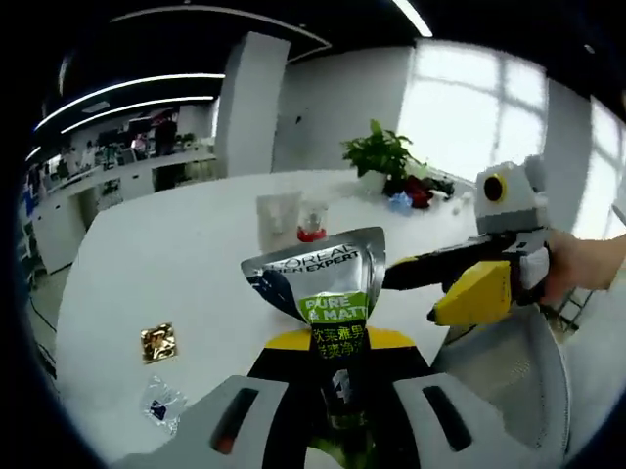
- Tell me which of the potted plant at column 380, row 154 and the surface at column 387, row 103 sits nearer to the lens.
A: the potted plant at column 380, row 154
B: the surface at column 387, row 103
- A
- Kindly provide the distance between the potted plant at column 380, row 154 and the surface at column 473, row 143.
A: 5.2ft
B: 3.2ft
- A
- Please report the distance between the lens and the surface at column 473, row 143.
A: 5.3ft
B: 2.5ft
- A
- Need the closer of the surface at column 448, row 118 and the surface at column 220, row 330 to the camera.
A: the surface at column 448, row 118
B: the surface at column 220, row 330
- B
